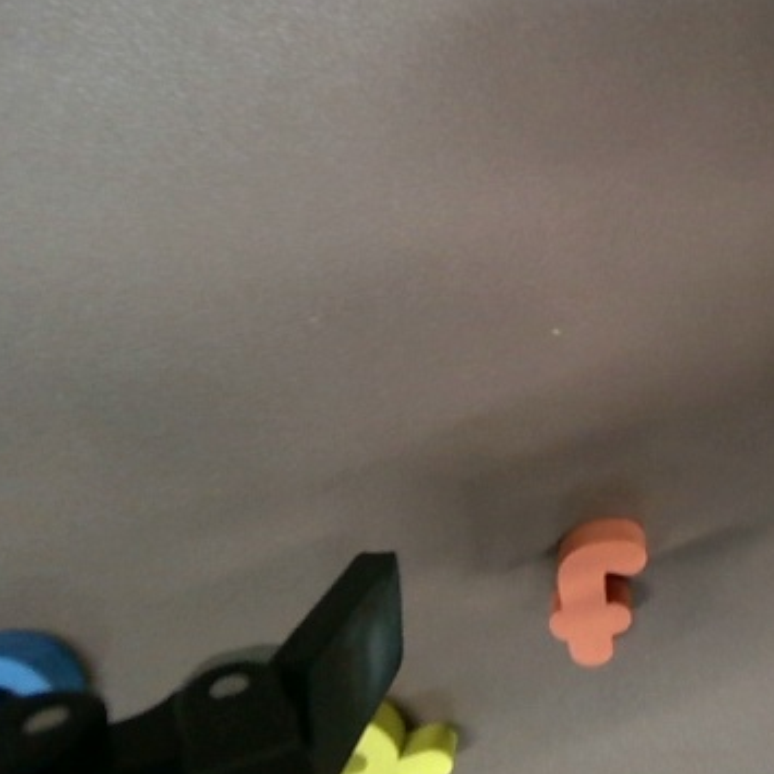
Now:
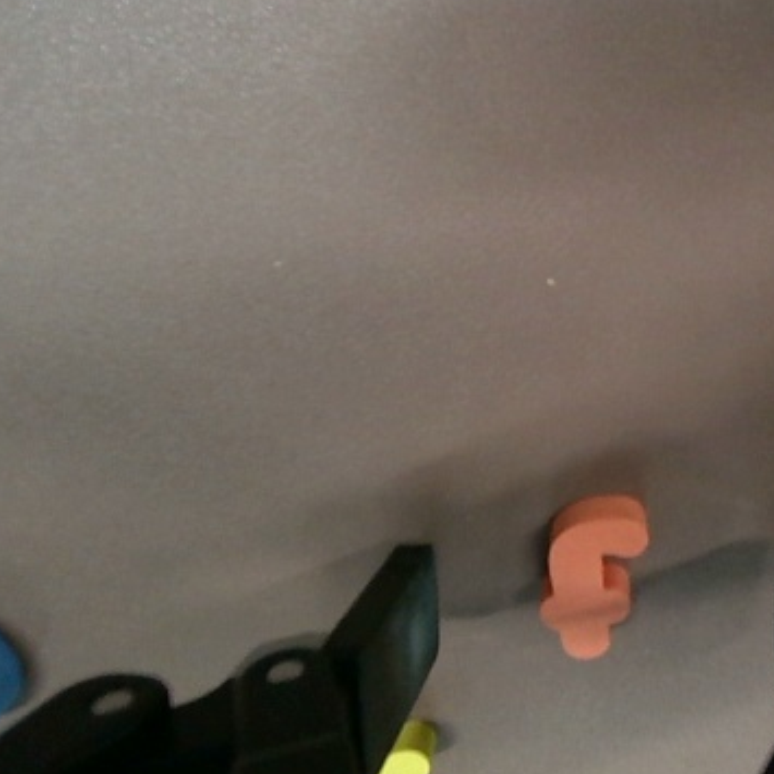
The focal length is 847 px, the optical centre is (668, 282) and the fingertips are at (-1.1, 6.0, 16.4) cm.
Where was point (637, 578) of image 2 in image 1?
[636, 587]
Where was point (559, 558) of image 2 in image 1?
[566, 577]
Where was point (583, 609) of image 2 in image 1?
[589, 621]
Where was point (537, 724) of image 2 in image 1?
[549, 725]
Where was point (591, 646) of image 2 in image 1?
[597, 654]
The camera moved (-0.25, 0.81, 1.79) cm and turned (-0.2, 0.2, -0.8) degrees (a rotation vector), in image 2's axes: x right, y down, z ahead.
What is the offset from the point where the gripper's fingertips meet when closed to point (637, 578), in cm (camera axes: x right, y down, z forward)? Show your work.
In image 1: (636, 587)
Lens distortion: small, but the parallax is too slight for a reliable depth
Depth by eye ≈ 16.0 cm
Right of the camera = (x - centre x) * depth / focal length = (637 - 668) * 16.0 / 847 = -0.6 cm
Down from the camera = (y - centre y) * depth / focal length = (578 - 282) * 16.0 / 847 = 5.6 cm
Offset = (right, down, depth) - fingertips = (-0.6, 5.6, 16.0) - (-1.1, 6.0, 16.4) = (0.5, -0.4, -0.4) cm
Between the fingers? yes
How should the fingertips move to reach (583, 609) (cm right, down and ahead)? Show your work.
In image 1: (589, 621)
Lens distortion: small
Corrected for the turn = (589, 621) rotated by (0.2, -0.2, 0.8) degrees = (581, 617)
Disparity in y = 617 - 609 = 8 px, too small to triangulate
Depth by eye ≈ 15.3 cm
Right of the camera = (x - centre x) * depth / focal length = (583 - 668) * 15.3 / 847 = -1.5 cm
Down from the camera = (y - centre y) * depth / focal length = (609 - 282) * 15.3 / 847 = 5.9 cm
Offset = (right, down, depth) - fingertips = (-1.5, 5.9, 15.3) - (-1.1, 6.0, 16.4) = (-0.4, -0.1, -1.1) cm
Between the fingers? yes
